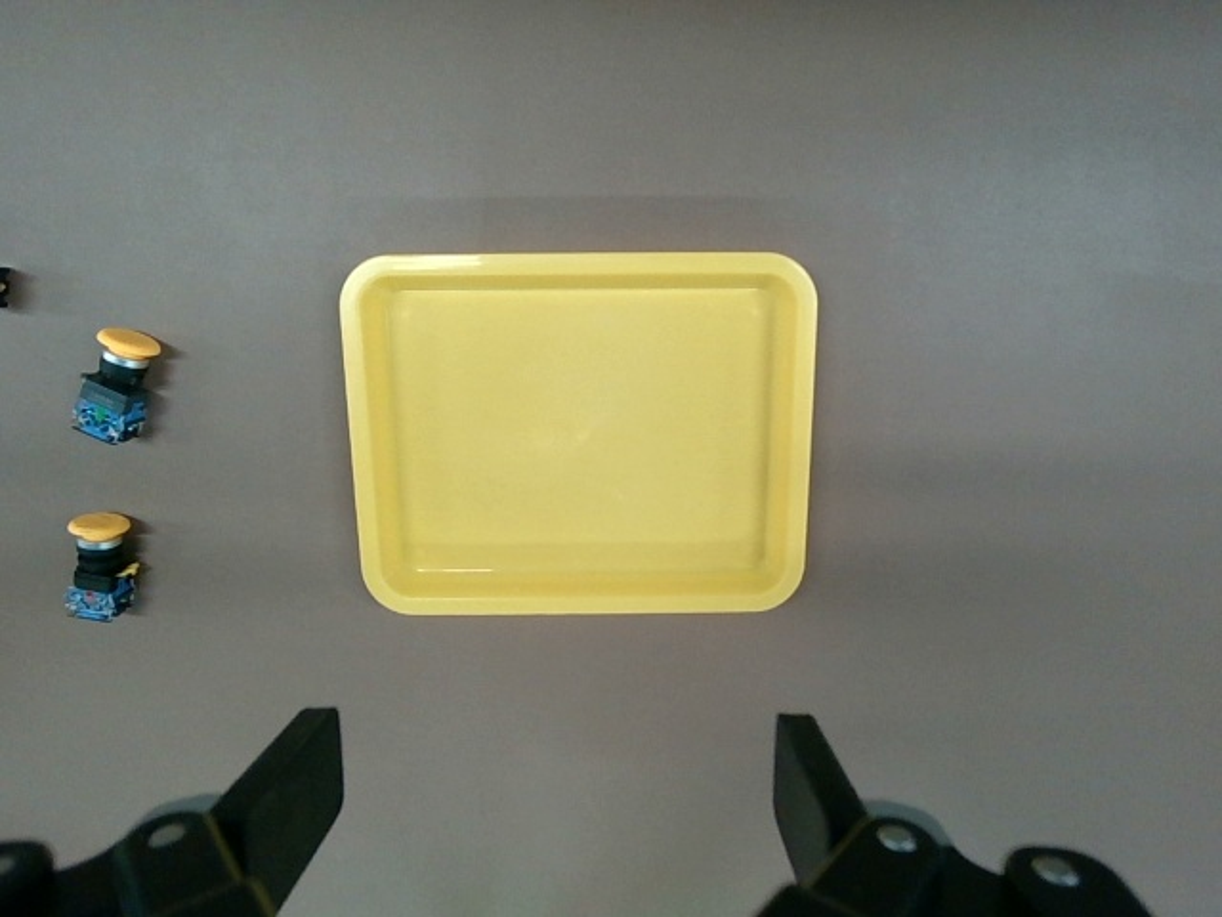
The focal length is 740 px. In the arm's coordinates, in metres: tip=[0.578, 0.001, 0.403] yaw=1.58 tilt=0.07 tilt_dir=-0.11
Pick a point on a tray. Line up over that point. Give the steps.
Tray: pixel (579, 428)
Where the gripper would land: (600, 442)
Gap right in the image ≈ -0.016 m
Gap up in the image ≈ 0.011 m
Image right, in the arm's axes = (cos(yaw), sin(yaw)) = (cos(1.58), sin(1.58)) = (-0.009, 1.000)
Image up, in the arm's axes = (-sin(yaw), cos(yaw)) = (-1.000, -0.009)
Move = gap right * image right + gap up * image up = -0.016 * (-0.009, 1.000) + 0.011 * (-1.000, -0.009) = (-0.011, -0.016) m
New position = tip + move = (0.578, 0.001) + (-0.011, -0.016) = (0.567, -0.015) m
Distance to move = sqrt((-0.011)^2 + (-0.016)^2) = 0.019 m
Lined up before moving (within 0.02 m)? 0.019 < 0.02, so yes
